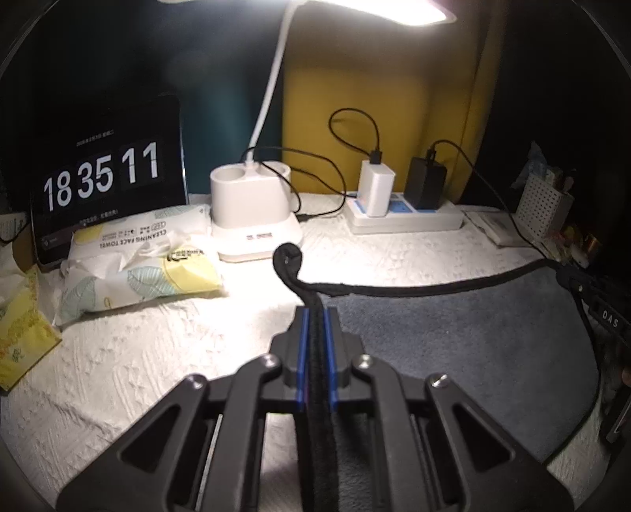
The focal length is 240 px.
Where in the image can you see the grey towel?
(454,338)

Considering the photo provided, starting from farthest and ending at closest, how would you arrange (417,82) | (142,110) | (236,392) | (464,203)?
(464,203) → (417,82) → (142,110) → (236,392)

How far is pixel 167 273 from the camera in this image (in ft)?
0.564

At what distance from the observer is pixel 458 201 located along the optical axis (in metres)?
0.406

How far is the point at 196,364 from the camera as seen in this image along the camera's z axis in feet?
0.489

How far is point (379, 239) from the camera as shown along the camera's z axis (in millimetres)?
294

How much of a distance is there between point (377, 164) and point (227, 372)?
268 mm

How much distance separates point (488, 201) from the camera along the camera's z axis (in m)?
0.405

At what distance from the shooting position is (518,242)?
29.9 centimetres

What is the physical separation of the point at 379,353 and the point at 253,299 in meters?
0.123

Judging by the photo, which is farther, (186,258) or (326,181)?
(326,181)

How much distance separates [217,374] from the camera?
0.146 meters

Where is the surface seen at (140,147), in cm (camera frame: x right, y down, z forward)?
(-21.0, -13.0, 21.5)

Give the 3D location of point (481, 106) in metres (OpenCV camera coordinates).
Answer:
(0.250, -0.221, 0.243)

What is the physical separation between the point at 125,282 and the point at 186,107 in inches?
8.69

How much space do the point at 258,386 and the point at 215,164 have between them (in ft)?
0.941

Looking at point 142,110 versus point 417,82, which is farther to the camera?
point 417,82

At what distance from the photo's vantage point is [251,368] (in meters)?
0.072
